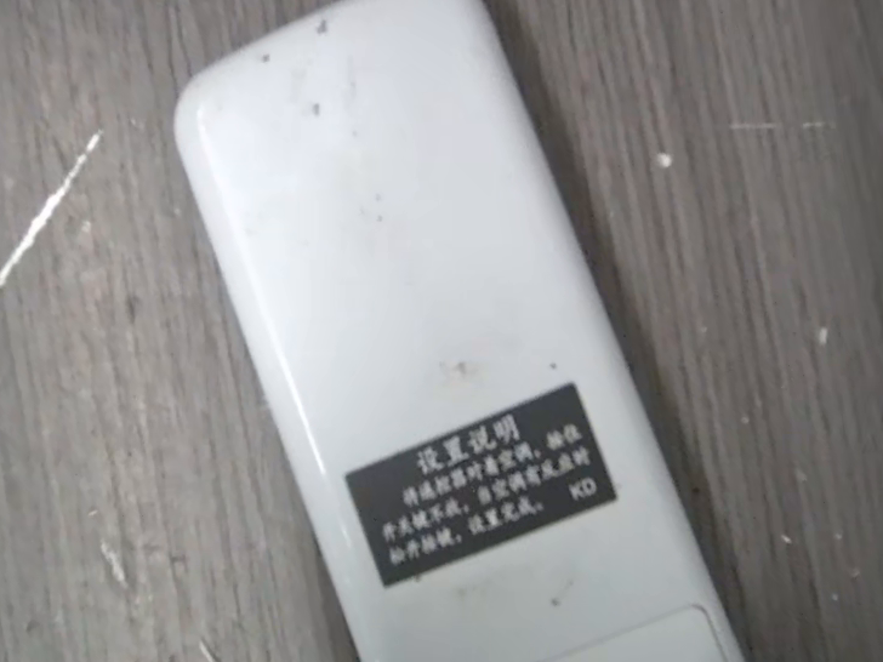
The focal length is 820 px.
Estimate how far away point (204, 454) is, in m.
0.145
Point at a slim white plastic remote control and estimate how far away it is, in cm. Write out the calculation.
Pixel: (499, 519)
Edges: (309, 511), (636, 392)
Size in pixels = sqrt((636 - 309)^2 + (511 - 392)^2) = 348 px
Real size ≈ 5.1 cm
Distance = focal length * real size / size in pixels = 820 * 5.1 / 348 = 12.0 cm
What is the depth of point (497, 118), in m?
0.123
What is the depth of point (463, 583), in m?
0.120
